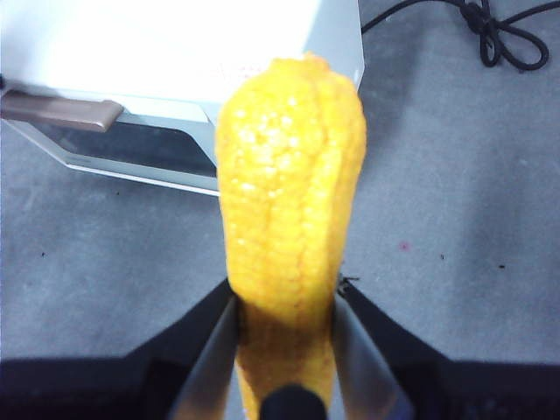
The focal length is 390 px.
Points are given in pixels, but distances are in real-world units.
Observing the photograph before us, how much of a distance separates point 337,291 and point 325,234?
2.5 cm

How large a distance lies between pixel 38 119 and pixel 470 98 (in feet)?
1.50

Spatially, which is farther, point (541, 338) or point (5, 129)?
point (5, 129)

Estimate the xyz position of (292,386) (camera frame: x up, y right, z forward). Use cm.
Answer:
(-4.6, 0.1, 10.2)

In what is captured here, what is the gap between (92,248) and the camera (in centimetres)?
51.0

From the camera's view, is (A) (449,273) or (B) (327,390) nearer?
(B) (327,390)

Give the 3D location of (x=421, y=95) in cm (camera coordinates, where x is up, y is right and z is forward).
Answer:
(14.0, 16.7, 49.2)

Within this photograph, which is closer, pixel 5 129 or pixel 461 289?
pixel 461 289

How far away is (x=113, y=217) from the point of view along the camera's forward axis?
523 millimetres

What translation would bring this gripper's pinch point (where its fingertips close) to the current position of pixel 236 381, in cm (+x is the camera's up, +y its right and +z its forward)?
(-14.2, -5.1, 26.8)

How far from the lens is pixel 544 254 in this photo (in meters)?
0.38

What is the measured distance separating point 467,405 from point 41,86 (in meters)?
0.41

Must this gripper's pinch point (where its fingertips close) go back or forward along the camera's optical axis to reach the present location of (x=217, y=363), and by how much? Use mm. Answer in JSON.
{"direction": "back", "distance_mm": 26}

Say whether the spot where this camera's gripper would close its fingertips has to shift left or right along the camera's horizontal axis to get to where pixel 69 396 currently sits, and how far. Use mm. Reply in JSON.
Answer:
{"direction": "left", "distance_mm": 30}

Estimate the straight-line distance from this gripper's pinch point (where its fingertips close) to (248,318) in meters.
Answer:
0.02

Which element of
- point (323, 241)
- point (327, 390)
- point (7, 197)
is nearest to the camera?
point (323, 241)

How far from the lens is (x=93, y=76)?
1.100 ft

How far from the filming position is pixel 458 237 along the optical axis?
1.324 feet

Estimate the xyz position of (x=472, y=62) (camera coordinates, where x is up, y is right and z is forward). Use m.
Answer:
(0.183, 0.231, 0.495)

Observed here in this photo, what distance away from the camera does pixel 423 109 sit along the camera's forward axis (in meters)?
0.48

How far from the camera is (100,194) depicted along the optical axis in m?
0.55

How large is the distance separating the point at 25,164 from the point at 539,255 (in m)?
0.69

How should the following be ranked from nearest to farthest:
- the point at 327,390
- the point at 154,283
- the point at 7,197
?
1. the point at 327,390
2. the point at 154,283
3. the point at 7,197

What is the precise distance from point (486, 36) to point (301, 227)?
0.50m

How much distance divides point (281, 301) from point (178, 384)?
0.04 m

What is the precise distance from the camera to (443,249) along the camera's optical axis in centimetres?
40.2

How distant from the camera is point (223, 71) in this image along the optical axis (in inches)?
11.59
